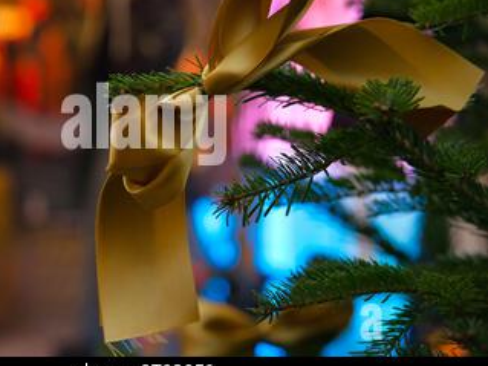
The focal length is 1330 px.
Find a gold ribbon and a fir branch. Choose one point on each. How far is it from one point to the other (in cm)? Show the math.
Gold ribbon: at (231, 68), depth: about 59.9 cm
Fir branch: at (274, 184), depth: about 58.3 cm
Difference in the image plane: about 5.5 cm
Depth difference = 59.9 - 58.3 = 1.6 cm
Distance = sqrt(difference in the image plane^2 + depth difference^2) = sqrt(5.5^2 + 1.6^2) = 5.7 cm
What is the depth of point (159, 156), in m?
0.586
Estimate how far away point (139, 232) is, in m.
0.630
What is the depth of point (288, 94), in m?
0.612
